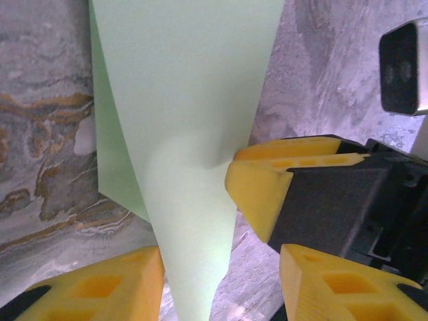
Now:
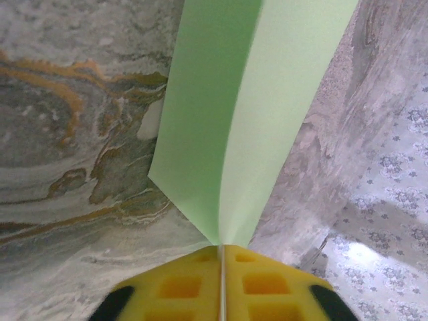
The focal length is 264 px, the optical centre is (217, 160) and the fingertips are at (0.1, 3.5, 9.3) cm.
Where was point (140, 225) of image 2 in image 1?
[104, 234]
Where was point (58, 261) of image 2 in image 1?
[23, 278]
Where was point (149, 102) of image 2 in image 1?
[78, 120]
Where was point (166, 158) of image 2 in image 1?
[110, 170]
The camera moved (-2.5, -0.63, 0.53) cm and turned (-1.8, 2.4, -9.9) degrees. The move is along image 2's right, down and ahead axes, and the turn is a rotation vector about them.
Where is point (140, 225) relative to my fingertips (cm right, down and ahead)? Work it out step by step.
In image 1: (104, 234)
Lens distortion: small
Corrected for the turn = (104, 234) rotated by (1.8, -2.4, 9.9) degrees = (81, 205)
Disparity in x = 81 - 140 = -59 px
Pixels from centre = 81 - 217 = -136 px
Depth = (focal length × move right - pixels from centre × move ahead) / disparity = (264 × (-2.5) - (-136) × 0.53) / (-59) = (-660 - (-72.08)) / (-59) = -587.92 / (-59) = 10.0 cm
Right of the camera = (x - centre x) × depth / focal length = (140 - 217) × 10.0 / 264 = -2.9 cm
Down from the camera = (y - centre y) × depth / focal length = (225 - 160) × 10.0 / 264 = 2.5 cm
From the fingertips = (right, down, depth) - fingertips = (-2.9, 2.5, 10.0) - (0.1, 3.5, 9.3) = (-3.0, -1.0, 0.7) cm
If I closed now, would that point be between the fingertips? maybe
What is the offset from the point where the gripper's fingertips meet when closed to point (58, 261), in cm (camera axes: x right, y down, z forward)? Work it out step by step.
In image 1: (23, 278)
Lens distortion: small
Corrected for the turn = (23, 278) rotated by (1.8, -2.4, 9.9) degrees = (-9, 235)
Disparity in x = -9 - 58 = -67 px
Pixels from centre = -9 - 217 = -226 px
Depth = (focal length × move right - pixels from centre × move ahead) / disparity = (264 × (-2.5) - (-226) × 0.53) / (-67) = (-660 - (-119.78)) / (-67) = -540.22 / (-67) = 8.1 cm
Right of the camera = (x - centre x) × depth / focal length = (58 - 217) × 8.1 / 264 = -4.9 cm
Down from the camera = (y - centre y) × depth / focal length = (261 - 160) × 8.1 / 264 = 3.1 cm
From the fingertips = (right, down, depth) - fingertips = (-4.9, 3.1, 8.1) - (0.1, 3.5, 9.3) = (-5.0, -0.4, -1.2) cm
If I closed now, would that point be between the fingertips? no
